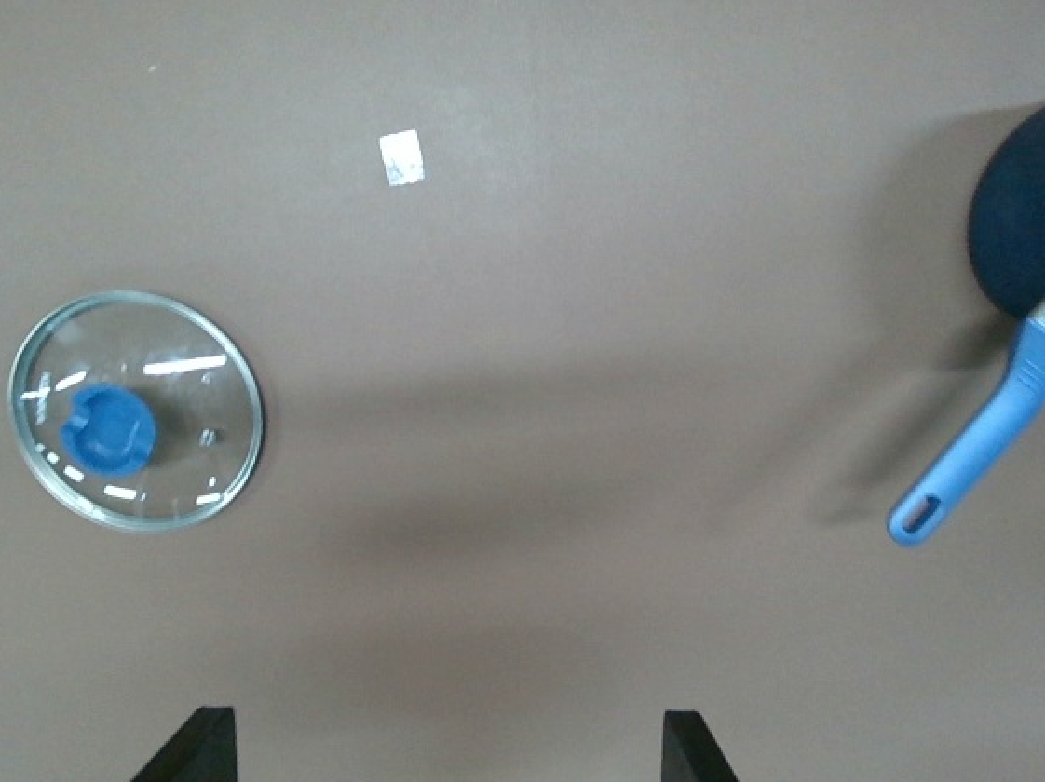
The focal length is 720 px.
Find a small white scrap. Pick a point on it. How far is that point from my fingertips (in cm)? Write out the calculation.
Where the fingertips would meet: pixel (454, 722), depth ~ 16.4 cm
Small white scrap: pixel (401, 148), depth ~ 46.6 cm
Forward = object depth - fingertip depth = 46.6 - 16.4 = 30.2 cm
Right of the fingertips ~ -5.3 cm
Down from the fingertips ~ -25.8 cm
Distance = sqrt(forward**2 + right**2 + down**2) = sqrt(30.2**2 + (-5.3)**2 + (-25.8)**2) = 40.1 cm
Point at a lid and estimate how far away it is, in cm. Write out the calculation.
Position in the image: (135, 403)
Edges: (12, 410), (261, 410)
Apparent size = 261 - 12 = 249 px
Physical size ~ 17.2 cm
Depth = focal length * physical size / apparent size = 720 * 17.2 / 249 = 49.7 cm
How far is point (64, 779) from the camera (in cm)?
58.1
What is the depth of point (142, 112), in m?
0.45
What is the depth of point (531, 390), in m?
0.51
